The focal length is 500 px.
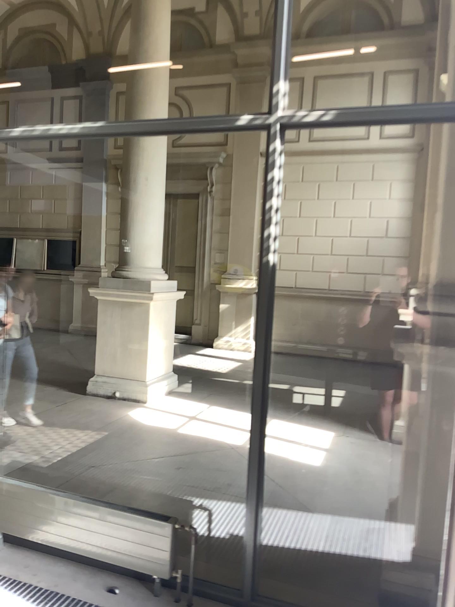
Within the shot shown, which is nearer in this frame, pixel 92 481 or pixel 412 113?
pixel 412 113

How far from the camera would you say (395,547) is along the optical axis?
103 inches

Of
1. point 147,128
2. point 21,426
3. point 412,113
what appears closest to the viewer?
point 412,113

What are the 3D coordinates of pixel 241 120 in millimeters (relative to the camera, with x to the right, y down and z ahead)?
(74, -855, 2432)

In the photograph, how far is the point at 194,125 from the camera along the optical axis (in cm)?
259

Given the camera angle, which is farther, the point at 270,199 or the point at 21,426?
the point at 21,426

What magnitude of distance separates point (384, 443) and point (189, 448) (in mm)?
1893

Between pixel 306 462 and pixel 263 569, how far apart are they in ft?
5.31

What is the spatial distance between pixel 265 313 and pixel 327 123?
90 cm

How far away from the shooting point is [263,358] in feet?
7.66

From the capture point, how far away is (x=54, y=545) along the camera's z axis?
2.68 meters

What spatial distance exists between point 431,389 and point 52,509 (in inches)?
80.4

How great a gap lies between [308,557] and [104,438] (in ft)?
7.77

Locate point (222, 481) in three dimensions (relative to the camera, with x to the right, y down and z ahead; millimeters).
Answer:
(-29, 1415, 3836)

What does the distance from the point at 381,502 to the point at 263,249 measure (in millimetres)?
2377

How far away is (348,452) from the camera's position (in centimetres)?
455

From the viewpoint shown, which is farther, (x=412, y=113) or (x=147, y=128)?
(x=147, y=128)

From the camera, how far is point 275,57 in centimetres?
235

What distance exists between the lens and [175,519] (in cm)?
315

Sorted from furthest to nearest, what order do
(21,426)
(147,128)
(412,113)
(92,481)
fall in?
(21,426) → (92,481) → (147,128) → (412,113)

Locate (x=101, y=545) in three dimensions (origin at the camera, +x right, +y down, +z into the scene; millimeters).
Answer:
(-637, 1268, 2553)

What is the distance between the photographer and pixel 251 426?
2369 mm

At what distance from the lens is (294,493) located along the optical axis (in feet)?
12.1
